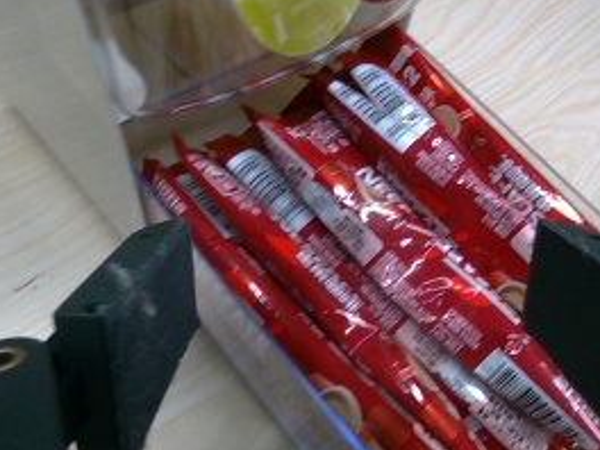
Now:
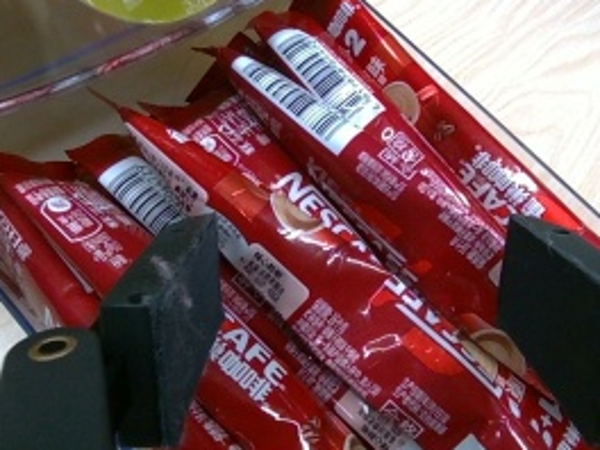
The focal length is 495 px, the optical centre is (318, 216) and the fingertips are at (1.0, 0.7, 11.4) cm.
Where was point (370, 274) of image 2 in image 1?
[425, 237]
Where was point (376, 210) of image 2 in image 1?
[429, 193]
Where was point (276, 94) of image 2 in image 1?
[359, 108]
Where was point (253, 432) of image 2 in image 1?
[345, 334]
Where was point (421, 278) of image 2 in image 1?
[461, 244]
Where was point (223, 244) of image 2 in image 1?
[321, 210]
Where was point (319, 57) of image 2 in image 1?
[387, 85]
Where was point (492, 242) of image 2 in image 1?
[513, 217]
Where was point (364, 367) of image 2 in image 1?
[420, 300]
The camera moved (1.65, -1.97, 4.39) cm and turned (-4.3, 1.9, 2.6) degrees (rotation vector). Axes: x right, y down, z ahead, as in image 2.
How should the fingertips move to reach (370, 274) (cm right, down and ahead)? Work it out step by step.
In image 1: (425, 237)
Lens distortion: small
Corrected for the turn = (425, 237) rotated by (4.3, -1.9, -2.6) degrees = (408, 195)
Parallax in y = 195 − 274 = -79 px
Pixels from centre = 195 − 216 = -21 px
Depth = (focal length × move down − pixels from centre × move ahead) / parallax = (495 × (-1.97) − (-21) × 4.39) / (-79) = (-975.15 − (-92.19)) / (-79) = -882.96 / (-79) = 11.2 cm
Right of the camera = (x − centre x) × depth / focal length = (370 − 318) × 11.2 / 495 = 1.2 cm
Down from the camera = (y − centre y) × depth / focal length = (274 − 216) × 11.2 / 495 = 1.3 cm
From the fingertips = (right, down, depth) − fingertips = (1.2, 1.3, 11.2) − (1.0, 0.7, 11.4) = (0.2, 0.6, -0.2) cm
If I closed now, would that point be between the fingertips? yes
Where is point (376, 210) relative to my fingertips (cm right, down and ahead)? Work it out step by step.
In image 1: (429, 193)
Lens distortion: small
Corrected for the turn = (429, 193) rotated by (4.3, -1.9, -2.6) degrees = (411, 151)
Parallax in y = 151 − 210 = -59 px
Pixels from centre = 151 − 216 = -65 px
Depth = (focal length × move down − pixels from centre × move ahead) / parallax = (495 × (-1.97) − (-65) × 4.39) / (-59) = (-975.15 − (-285.35)) / (-59) = -689.8 / (-59) = 11.7 cm
Right of the camera = (x − centre x) × depth / focal length = (376 − 318) × 11.7 / 495 = 1.4 cm
Down from the camera = (y − centre y) × depth / focal length = (210 − 216) × 11.7 / 495 = -0.1 cm
From the fingertips = (right, down, depth) − fingertips = (1.4, -0.1, 11.7) − (1.0, 0.7, 11.4) = (0.4, -0.8, 0.3) cm
If I closed now, would that point be between the fingertips? maybe
